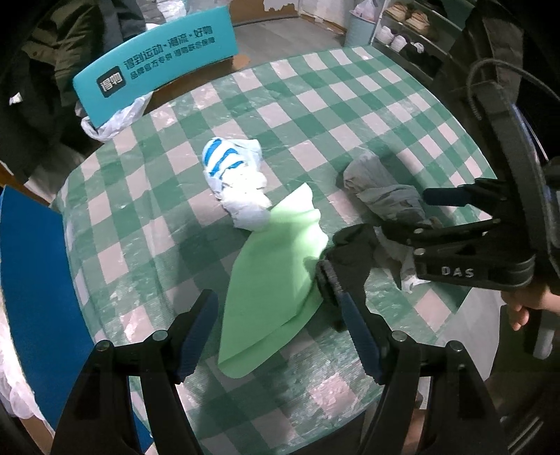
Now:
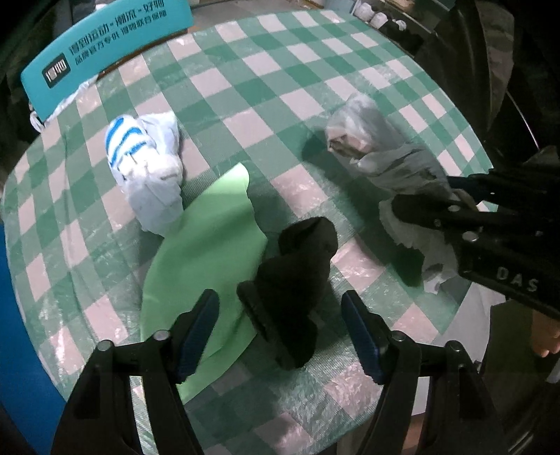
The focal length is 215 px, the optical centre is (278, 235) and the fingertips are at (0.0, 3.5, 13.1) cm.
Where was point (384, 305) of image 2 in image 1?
[393, 302]
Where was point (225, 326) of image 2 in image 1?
[298, 300]
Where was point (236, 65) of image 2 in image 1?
[292, 101]
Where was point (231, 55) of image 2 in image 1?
[287, 91]
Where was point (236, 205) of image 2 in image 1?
[305, 213]
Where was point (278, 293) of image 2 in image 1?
[338, 275]
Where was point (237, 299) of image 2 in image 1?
[309, 279]
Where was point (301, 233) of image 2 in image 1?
[351, 234]
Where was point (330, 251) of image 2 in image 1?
[372, 247]
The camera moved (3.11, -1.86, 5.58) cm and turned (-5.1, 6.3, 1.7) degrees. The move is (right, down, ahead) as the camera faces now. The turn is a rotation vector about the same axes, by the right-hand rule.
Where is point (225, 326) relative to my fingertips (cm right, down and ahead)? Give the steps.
Same point in image 1: (298, 300)
Lens distortion: too large to triangulate
Estimated depth ≈ 12.5 cm
Right of the camera ≈ -3.4 cm
Down from the camera ≈ 5.7 cm
From the fingertips = (right, down, depth) - fingertips = (-3.4, 5.7, 12.5) - (0.0, 3.5, 13.1) = (-3.4, 2.2, -0.6) cm
Between the fingers? no
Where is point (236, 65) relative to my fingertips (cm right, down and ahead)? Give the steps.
Same point in image 1: (292, 101)
Lens distortion: too large to triangulate
Estimated depth ≈ 16.7 cm
Right of the camera ≈ -4.4 cm
Down from the camera ≈ -17.6 cm
From the fingertips = (right, down, depth) - fingertips = (-4.4, -17.6, 16.7) - (0.0, 3.5, 13.1) = (-4.4, -21.1, 3.6) cm
Between the fingers? no
